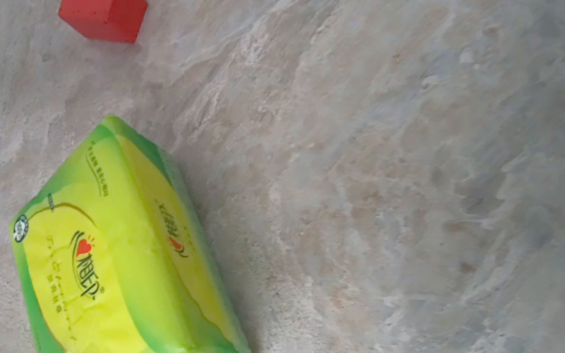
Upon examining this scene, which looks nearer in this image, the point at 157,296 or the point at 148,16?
the point at 157,296

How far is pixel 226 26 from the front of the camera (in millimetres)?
321

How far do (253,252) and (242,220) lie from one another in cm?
2.0

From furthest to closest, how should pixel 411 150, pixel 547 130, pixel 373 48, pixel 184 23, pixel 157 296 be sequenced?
1. pixel 184 23
2. pixel 373 48
3. pixel 411 150
4. pixel 547 130
5. pixel 157 296

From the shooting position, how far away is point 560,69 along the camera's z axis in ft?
0.749

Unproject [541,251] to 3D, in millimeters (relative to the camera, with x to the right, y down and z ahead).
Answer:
(101, 30, 207)

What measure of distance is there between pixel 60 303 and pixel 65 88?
215 millimetres

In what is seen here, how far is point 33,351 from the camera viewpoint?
31.8cm

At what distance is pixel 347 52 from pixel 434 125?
6.2 centimetres

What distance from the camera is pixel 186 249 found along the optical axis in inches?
9.20

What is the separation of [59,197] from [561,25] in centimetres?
24.4

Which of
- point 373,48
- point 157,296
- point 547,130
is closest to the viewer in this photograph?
point 157,296

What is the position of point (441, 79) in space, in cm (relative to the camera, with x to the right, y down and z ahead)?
(7.0, -3.8, 24.9)

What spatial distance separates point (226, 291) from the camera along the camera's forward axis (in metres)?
0.251

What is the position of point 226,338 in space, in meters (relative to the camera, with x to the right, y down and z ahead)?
(-0.027, 0.073, 0.217)

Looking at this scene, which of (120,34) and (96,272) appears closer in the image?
(96,272)

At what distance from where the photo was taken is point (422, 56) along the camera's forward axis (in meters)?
0.256

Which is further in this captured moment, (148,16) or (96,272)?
(148,16)

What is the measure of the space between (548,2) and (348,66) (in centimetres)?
8.3

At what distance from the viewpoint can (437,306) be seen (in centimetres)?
21.5

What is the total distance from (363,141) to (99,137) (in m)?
0.138

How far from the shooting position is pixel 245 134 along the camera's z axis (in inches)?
11.35

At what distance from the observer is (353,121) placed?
0.855ft
